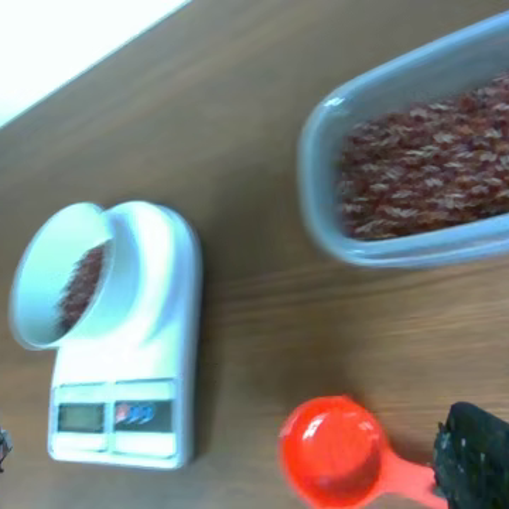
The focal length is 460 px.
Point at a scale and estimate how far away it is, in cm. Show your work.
Pixel: (123, 369)
Endpoints: (13, 328), (195, 337)
Apparent span = √((195 − 13)² + (337 − 328)²) = 182 px
True span ≈ 14.9 cm
Distance = focal length × true span / apparent span = 460 × 14.9 / 182 = 37.7 cm
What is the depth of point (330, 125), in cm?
27.9
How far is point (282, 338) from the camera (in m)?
0.33
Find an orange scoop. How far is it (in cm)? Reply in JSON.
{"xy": [344, 467], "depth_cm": 25.9}
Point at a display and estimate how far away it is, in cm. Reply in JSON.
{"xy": [79, 414], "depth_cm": 39.2}
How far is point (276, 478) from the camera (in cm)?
29.3
